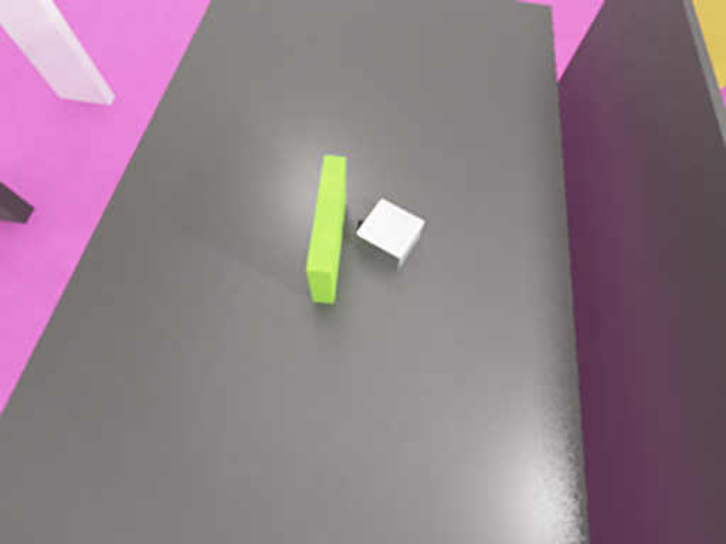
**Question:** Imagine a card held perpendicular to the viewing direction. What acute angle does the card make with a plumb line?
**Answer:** 66°

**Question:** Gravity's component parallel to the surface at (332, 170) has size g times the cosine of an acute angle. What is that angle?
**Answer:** 90°

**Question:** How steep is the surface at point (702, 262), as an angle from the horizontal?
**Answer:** 90°

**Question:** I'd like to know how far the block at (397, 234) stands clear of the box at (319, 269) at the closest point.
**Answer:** 3.3 cm

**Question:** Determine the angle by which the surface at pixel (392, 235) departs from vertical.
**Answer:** 85°

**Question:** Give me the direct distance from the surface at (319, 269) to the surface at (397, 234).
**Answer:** 19.7 cm

